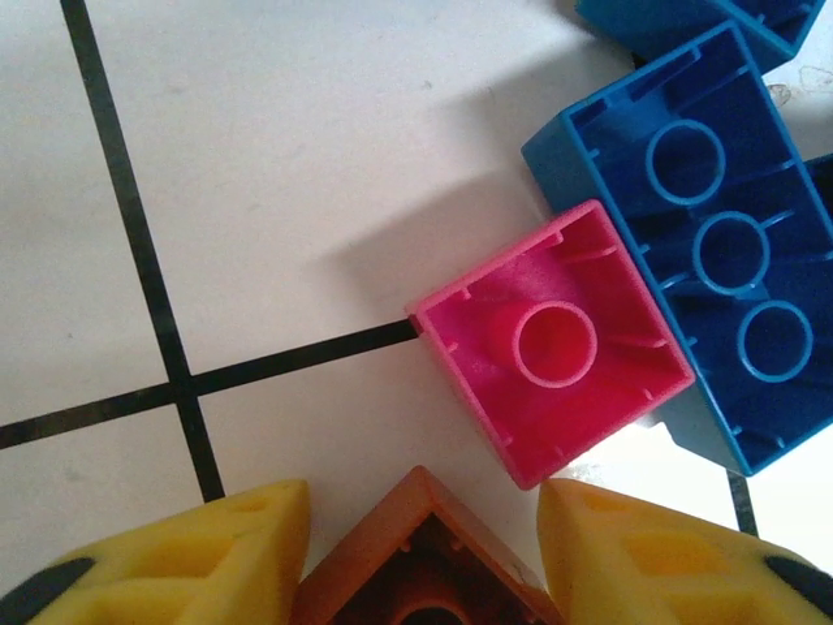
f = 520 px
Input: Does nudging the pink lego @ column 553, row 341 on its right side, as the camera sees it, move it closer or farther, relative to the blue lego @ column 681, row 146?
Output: farther
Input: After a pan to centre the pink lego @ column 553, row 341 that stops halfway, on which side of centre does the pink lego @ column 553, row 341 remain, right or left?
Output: right
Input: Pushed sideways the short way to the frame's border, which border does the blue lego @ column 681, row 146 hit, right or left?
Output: right
